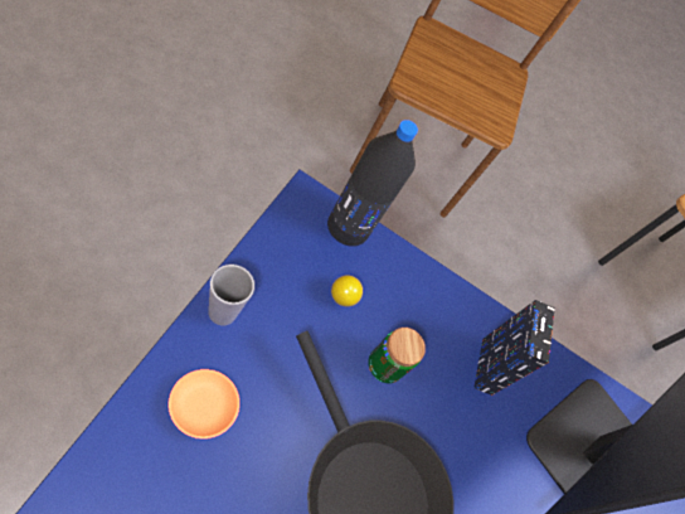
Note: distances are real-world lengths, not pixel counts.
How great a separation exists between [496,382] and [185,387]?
0.532 meters

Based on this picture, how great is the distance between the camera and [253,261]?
116.6cm

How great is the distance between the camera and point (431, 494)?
41.41 inches

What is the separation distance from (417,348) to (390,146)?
13.08 inches

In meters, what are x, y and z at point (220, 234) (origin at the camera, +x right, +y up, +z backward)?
(-0.399, 0.073, -2.118)

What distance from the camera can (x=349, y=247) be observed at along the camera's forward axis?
4.072ft

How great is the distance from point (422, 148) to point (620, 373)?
1130 mm

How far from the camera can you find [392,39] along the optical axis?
2.813 m

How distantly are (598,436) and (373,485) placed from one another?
1.508ft

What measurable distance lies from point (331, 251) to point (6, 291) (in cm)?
111.5

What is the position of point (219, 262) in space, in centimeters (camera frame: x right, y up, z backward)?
(-39.4, -1.8, -207.1)

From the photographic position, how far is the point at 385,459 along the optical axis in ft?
3.495

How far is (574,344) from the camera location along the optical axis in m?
2.340

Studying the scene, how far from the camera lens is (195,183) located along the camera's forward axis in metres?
2.181

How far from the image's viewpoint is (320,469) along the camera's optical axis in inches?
39.68

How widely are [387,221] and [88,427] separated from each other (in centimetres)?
153.7

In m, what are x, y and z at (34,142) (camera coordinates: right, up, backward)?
(-0.985, 0.365, -2.073)

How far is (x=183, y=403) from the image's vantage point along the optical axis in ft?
3.313
